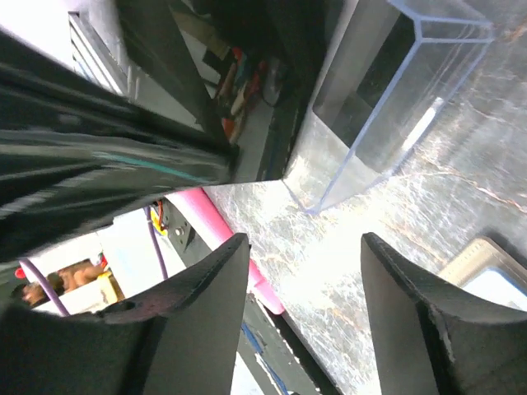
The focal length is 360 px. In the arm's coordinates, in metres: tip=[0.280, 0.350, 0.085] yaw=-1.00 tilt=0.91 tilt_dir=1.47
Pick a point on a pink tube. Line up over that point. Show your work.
Pink tube: at (192, 202)
Where the gripper would land: (402, 193)
Error right in the image ≈ -0.237 m
Error up in the image ≈ -0.069 m
Image right, in the arm's axes = (cos(yaw), sin(yaw)) = (cos(-1.00), sin(-1.00)) = (0.540, -0.841)
Image up, in the arm's axes = (-sin(yaw), cos(yaw)) = (0.841, 0.540)
Move = error right · image right + error up · image up = -0.237 · (0.540, -0.841) + (-0.069) · (0.841, 0.540) = (-0.186, 0.162) m
Target = tip + move = (0.280, 0.350) + (-0.186, 0.162) = (0.094, 0.512) m
Distance to move = √((-0.186)² + 0.162²) = 0.247 m
Already lined up (within 0.02 m)? 0.247 ≥ 0.02, so no
